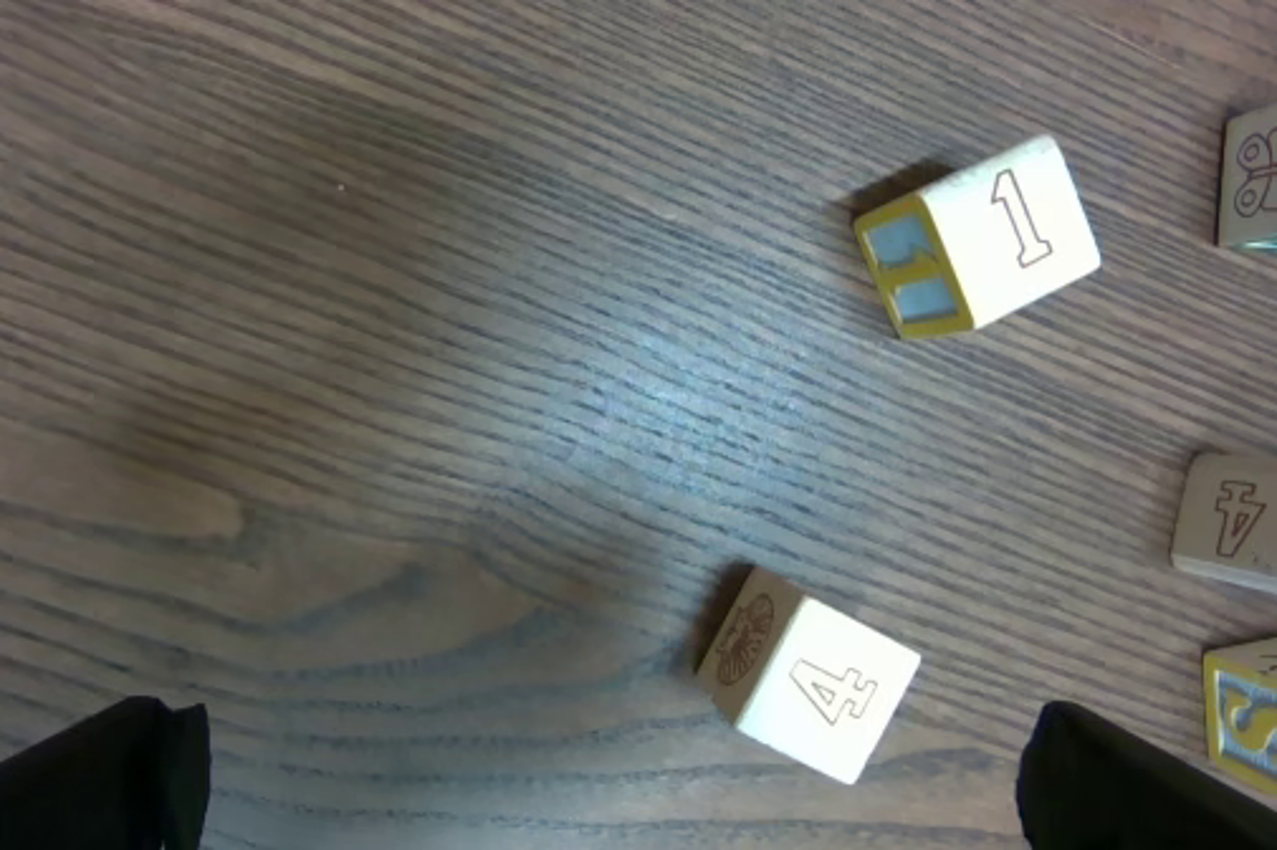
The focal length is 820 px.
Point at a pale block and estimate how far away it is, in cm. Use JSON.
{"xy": [807, 674], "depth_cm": 16.2}
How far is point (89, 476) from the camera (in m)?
0.169
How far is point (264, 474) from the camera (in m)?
0.174
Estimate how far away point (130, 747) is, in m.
0.089
